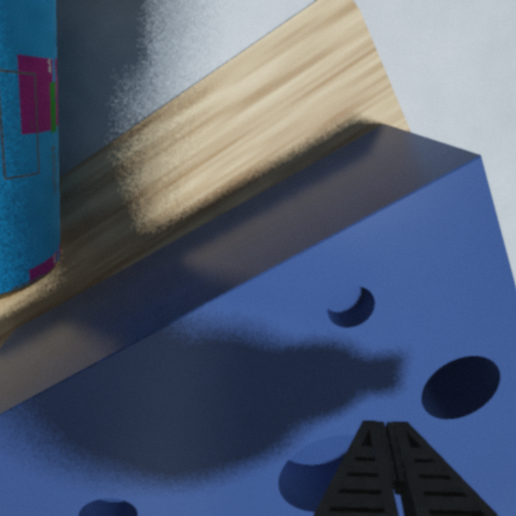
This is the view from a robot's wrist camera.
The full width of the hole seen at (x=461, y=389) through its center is 34 mm.
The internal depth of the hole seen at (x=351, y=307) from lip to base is 10 mm.
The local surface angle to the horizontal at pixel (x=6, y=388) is 90 degrees.
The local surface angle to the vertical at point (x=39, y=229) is 15 degrees.
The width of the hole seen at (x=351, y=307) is 17 mm.
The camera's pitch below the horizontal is 64 degrees.
